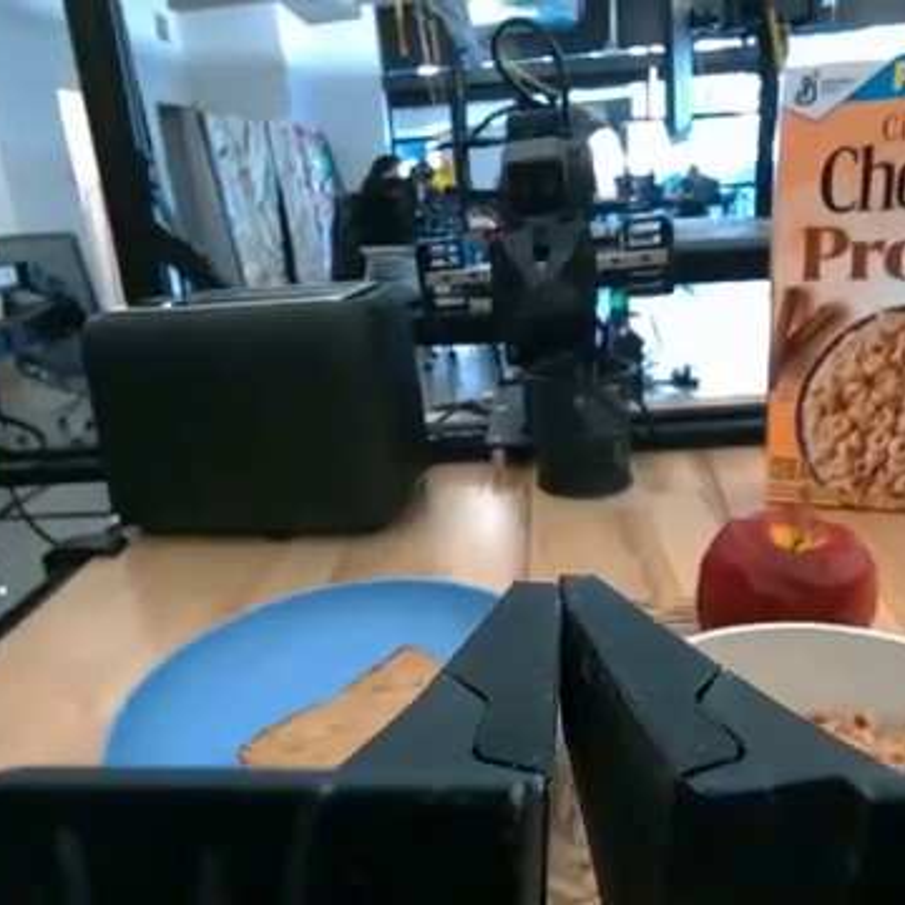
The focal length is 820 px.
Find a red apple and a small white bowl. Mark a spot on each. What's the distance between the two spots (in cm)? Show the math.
Red apple: at (785, 566), depth ≈ 34.5 cm
Small white bowl: at (825, 667), depth ≈ 30.1 cm
Offset across the image ≈ 3.2 cm
Depth offset = 34.5 - 30.1 = 4.4 cm
Total distance = √(offset across the image² + depth offset²) = √(3.2² + 4.4²) = 5.4 cm
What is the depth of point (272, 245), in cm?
603.0
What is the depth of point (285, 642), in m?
0.42
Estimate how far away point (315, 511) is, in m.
0.61
